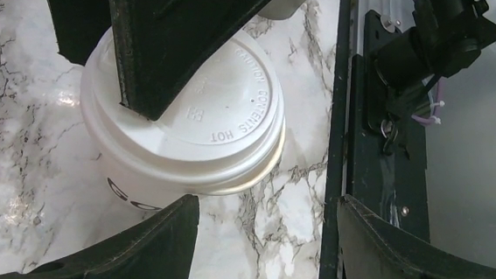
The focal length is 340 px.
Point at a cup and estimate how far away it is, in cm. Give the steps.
Location: (227, 122)
Edge pixels: (83, 118), (285, 123)
Span in pixels = √((285 − 83)² + (123 − 118)²) = 202 px
Actual span ≈ 8.5 cm
Depth = focal length × actual span ÷ span in pixels = 340 × 8.5 ÷ 202 = 14.3 cm
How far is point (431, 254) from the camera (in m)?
0.082
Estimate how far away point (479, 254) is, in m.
0.453
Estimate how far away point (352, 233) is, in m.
0.121
